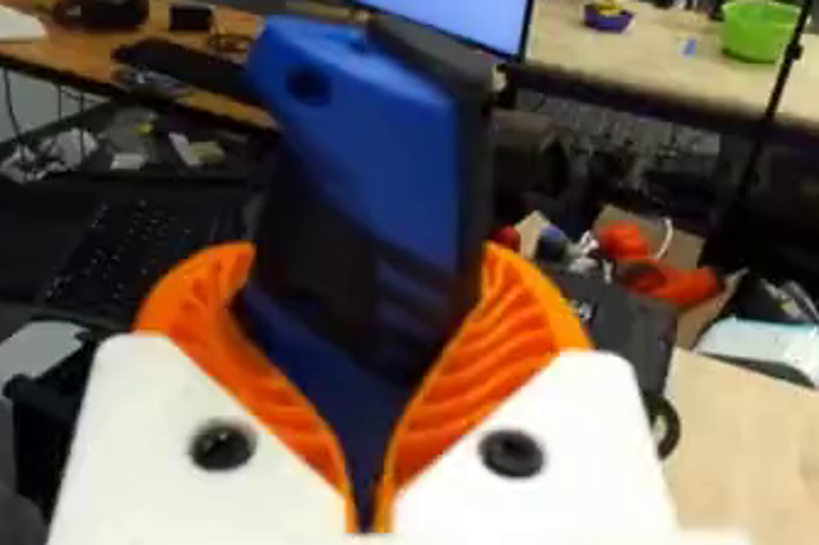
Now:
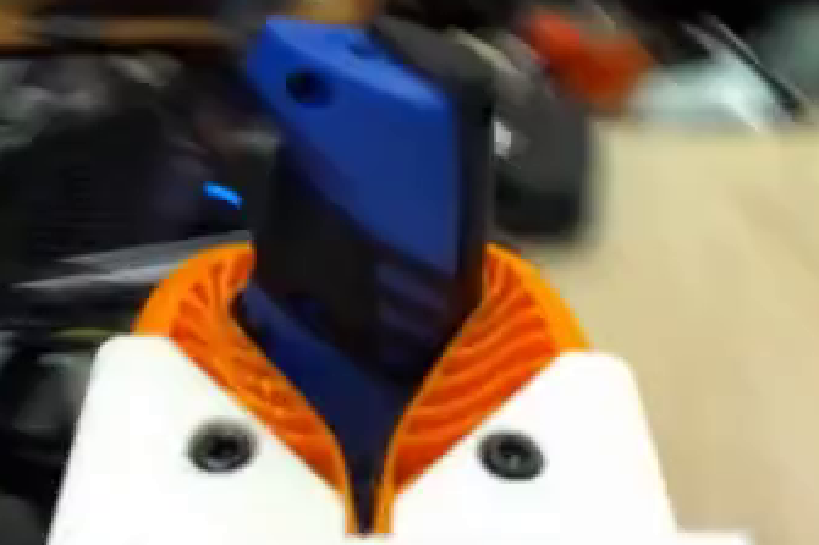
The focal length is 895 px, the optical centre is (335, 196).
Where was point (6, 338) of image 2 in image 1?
[76, 331]
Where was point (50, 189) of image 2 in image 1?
[106, 219]
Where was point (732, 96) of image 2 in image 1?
[802, 353]
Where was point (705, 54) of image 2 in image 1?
[771, 302]
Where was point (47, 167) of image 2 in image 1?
[109, 198]
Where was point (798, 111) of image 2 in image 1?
out of view
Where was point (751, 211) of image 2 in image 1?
[808, 466]
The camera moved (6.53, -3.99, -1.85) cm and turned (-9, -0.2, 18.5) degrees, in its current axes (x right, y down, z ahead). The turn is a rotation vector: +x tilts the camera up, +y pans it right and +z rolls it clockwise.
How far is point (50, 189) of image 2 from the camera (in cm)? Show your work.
In image 1: (106, 219)
Lens distortion: small
Without the rotation = (106, 219) rotated by (9, 0.2, -18.5) degrees = (105, 152)
Shift in x = 105 - 50 = 55 px
Pixels from centre = 105 - 335 = -230 px
Depth = (focal length · move right - pixels from centre · move ahead) / shift = (895 · 6.53 - (-230) · (-1.85)) / 55 = (5844.35 - 425.5) / 55 = 5418.85 / 55 = 98.5 cm
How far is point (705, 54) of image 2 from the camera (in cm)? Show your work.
In image 1: (771, 302)
Lens distortion: small
Without the rotation = (771, 302) rotated by (9, 0.2, -18.5) degrees = (766, 18)
Shift in x = 766 - 705 = 61 px
Pixels from centre = 766 - 335 = 431 px
Depth = (focal length · move right - pixels from centre · move ahead) / shift = (895 · 6.53 - 431 · (-1.85)) / 61 = (5844.35 - (-797.35)) / 61 = 6641.7 / 61 = 108.9 cm
